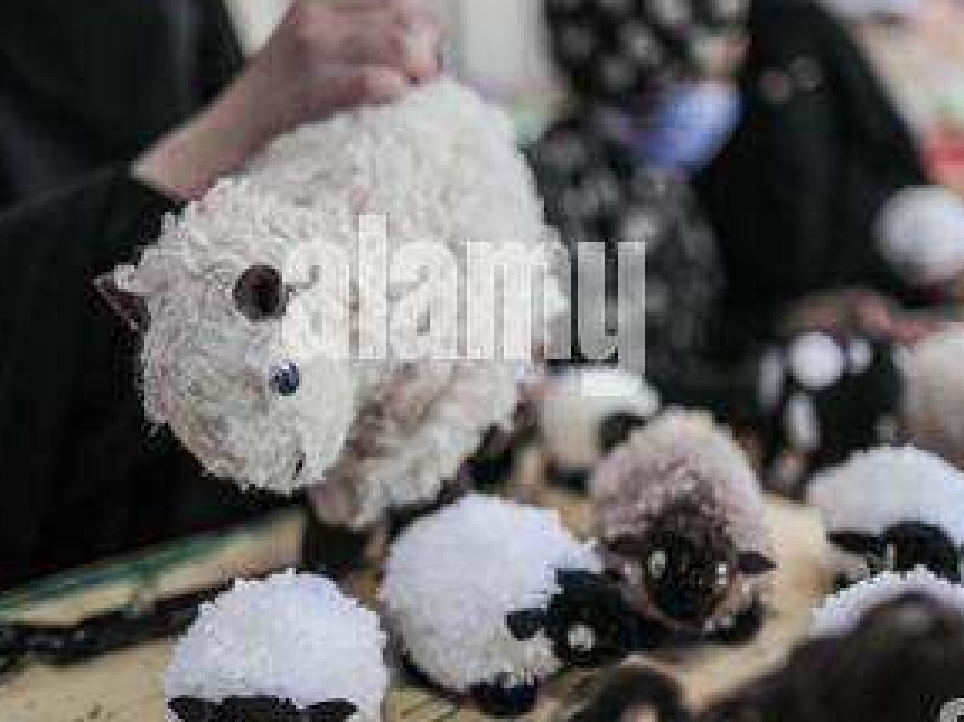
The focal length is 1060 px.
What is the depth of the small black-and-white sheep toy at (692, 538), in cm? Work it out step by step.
Opposite edges: (681, 409), (681, 639)
Real size ≈ 8.5 cm
Apparent size = 639 − 409 = 230 px
Distance = focal length × real size ÷ apparent size = 1060 × 8.5 ÷ 230 = 39.2 cm
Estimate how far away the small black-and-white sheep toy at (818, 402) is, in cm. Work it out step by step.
Opposite edges: (796, 334), (796, 494)
Real size ≈ 8.1 cm
Apparent size = 494 − 334 = 160 px
Distance = focal length × real size ÷ apparent size = 1060 × 8.1 ÷ 160 = 53.7 cm
